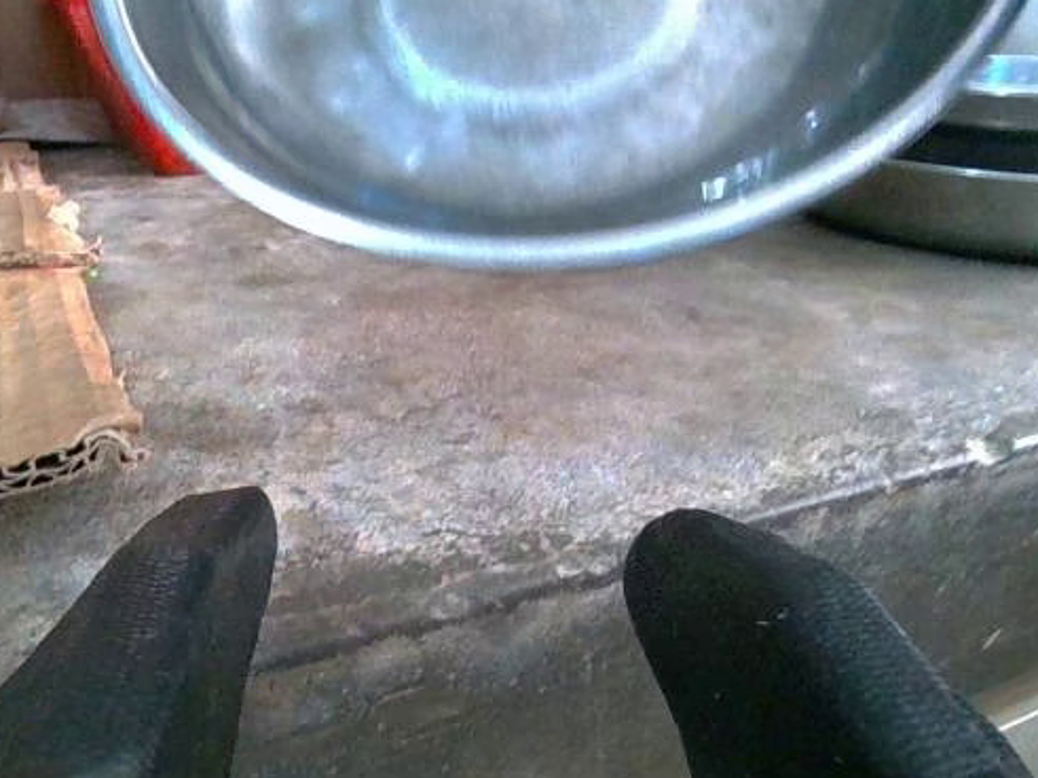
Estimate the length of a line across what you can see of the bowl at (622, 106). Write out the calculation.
Real size ≈ 12.8 cm
Endpoints: (142, 106), (946, 106)
Size in pixels = 946 - 142 = 804 px
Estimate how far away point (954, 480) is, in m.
0.164
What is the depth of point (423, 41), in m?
0.172
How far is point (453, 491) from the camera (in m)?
0.152
